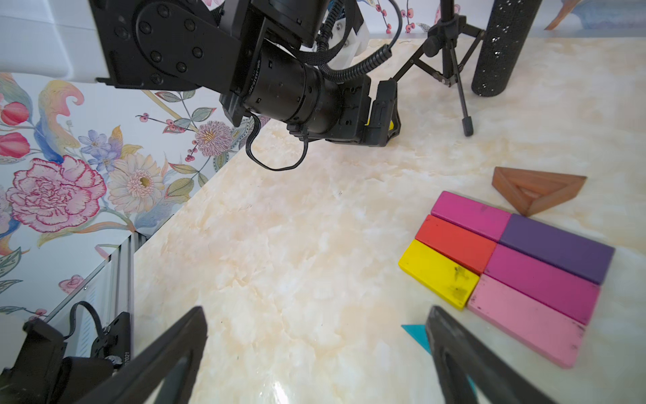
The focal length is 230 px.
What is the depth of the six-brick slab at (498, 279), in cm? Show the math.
Real size ≈ 9.1 cm
Edge pixels: (484, 319), (522, 216)
Size in the image = √((522 − 484)² + (319 − 216)²) = 110 px
Distance from the camera = focal length × real size ÷ size in the image = 230 × 9.1 ÷ 110 = 19.0 cm
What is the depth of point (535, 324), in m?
0.16
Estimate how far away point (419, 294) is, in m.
0.22
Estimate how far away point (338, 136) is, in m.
0.24
